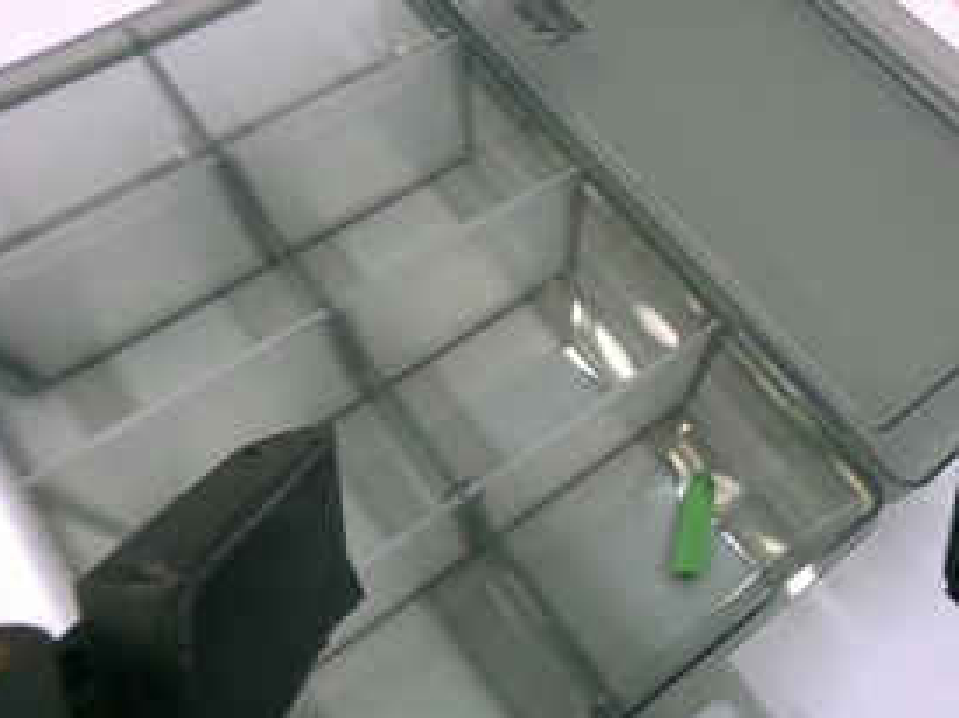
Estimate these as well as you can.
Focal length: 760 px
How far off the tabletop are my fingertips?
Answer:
The tips are 7.1cm up.
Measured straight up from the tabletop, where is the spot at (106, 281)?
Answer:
Its height is 2.4cm.
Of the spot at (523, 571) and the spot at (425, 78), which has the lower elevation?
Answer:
The spot at (523, 571) is lower.
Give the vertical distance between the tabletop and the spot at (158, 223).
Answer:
Its height is 3.2cm.
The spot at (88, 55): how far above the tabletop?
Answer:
It's 3.8cm up.
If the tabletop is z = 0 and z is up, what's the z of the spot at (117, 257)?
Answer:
Its height is 2.8cm.
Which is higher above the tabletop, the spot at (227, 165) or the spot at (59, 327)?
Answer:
It's the spot at (227, 165).
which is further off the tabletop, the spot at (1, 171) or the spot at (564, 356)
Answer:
The spot at (1, 171) is higher.
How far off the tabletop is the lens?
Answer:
The camera is at 17.7cm.
